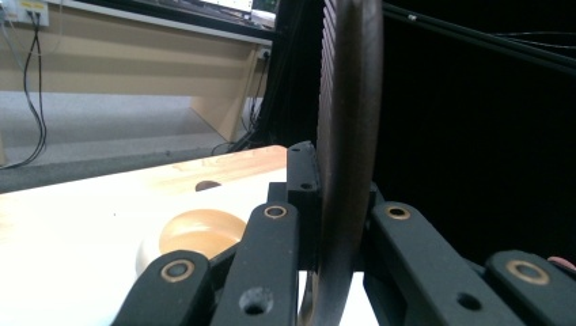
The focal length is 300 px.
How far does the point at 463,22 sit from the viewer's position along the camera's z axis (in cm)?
97.3

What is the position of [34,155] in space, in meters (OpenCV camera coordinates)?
(-1.167, -0.034, 1.346)

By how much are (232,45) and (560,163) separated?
1.519 meters

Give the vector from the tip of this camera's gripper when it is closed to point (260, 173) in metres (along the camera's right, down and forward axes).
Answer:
(-0.062, 0.017, 0.439)

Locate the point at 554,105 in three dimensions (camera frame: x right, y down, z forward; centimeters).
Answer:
(78.4, -17.0, 86.0)

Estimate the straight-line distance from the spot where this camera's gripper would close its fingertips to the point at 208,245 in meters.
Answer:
0.186

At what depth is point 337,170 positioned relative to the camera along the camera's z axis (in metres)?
0.067

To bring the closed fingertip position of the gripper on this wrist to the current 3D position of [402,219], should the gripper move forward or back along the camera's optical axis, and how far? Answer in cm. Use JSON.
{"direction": "back", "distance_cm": 3.8}

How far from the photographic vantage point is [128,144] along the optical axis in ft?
5.386

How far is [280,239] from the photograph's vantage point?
0.218 feet

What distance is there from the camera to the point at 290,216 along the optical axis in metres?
0.076

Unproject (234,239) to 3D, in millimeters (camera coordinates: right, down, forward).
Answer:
(-48, 69, 265)

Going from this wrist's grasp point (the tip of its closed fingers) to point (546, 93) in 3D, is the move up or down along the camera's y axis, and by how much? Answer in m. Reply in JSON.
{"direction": "up", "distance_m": 0.209}

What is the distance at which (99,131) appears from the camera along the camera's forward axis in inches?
66.02

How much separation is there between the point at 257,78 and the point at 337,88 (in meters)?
1.890

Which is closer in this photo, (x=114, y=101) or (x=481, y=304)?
(x=481, y=304)

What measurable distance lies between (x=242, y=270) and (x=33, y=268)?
0.316 metres

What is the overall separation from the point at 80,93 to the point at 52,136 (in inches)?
16.37

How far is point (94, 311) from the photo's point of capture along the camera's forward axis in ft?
0.825

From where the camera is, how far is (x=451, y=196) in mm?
1095

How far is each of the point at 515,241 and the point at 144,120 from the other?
79.44 inches

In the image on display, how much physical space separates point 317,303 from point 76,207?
1.256 ft

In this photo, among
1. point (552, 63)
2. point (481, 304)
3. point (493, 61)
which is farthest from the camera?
point (493, 61)

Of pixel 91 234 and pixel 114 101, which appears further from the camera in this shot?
pixel 114 101

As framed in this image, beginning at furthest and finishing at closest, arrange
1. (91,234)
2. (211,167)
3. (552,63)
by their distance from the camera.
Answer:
(552,63)
(211,167)
(91,234)

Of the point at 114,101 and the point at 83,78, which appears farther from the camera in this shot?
the point at 114,101

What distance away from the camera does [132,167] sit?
4.890ft
